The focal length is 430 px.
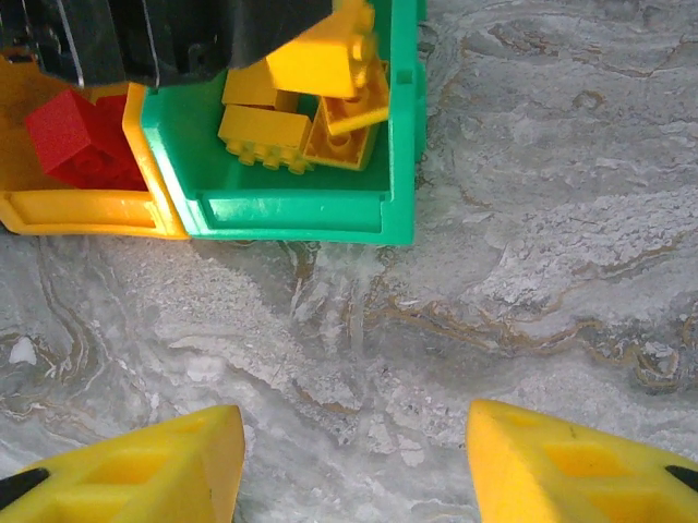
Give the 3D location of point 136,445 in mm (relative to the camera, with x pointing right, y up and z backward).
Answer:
(-36, -31, -72)

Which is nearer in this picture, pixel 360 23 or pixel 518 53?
pixel 360 23

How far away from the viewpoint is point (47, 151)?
0.736 feet

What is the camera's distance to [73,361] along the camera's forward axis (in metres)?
0.268

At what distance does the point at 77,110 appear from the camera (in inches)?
8.83

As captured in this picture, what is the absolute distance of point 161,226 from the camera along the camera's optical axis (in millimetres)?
226

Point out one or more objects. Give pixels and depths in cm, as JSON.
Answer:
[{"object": "green bin", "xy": [296, 213], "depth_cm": 20.7}]

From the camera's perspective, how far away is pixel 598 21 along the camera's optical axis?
0.764 ft

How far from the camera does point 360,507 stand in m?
0.217

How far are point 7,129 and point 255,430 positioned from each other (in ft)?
0.732

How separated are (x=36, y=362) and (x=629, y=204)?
1.193 ft

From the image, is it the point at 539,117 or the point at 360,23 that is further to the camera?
the point at 539,117

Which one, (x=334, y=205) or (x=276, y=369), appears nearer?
(x=334, y=205)

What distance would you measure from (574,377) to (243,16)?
8.10 inches

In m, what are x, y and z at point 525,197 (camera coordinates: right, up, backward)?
(0.093, 0.034, -0.226)

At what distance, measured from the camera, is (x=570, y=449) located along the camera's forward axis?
0.231 ft

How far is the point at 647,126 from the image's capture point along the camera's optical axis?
218 mm

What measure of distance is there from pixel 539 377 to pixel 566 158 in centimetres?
11.5
